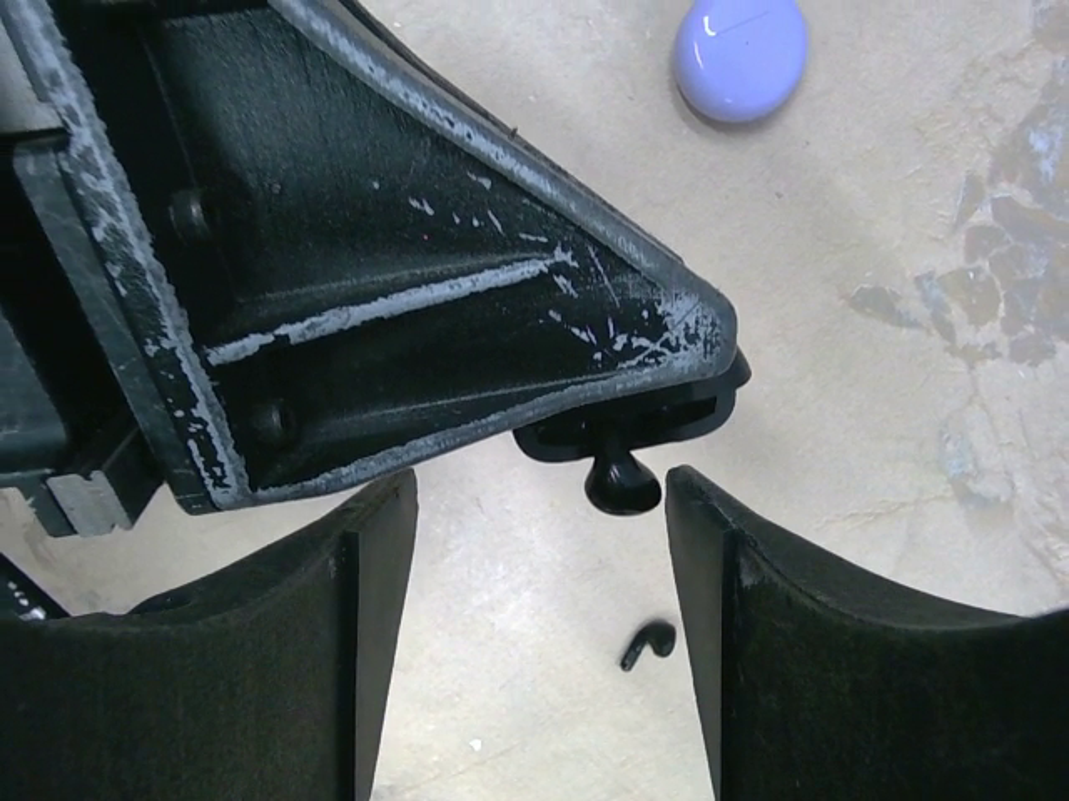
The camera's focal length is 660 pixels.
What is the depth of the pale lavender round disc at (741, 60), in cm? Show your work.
True size: about 4.9 cm
Edge pixels: (673, 60), (805, 60)
Size in pixels = 805 - 673 = 132 px
Distance = focal length * true size / size in pixels = 660 * 4.9 / 132 = 24.5 cm
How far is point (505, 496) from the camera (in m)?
0.296
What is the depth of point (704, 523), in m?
0.112
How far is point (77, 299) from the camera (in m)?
0.078
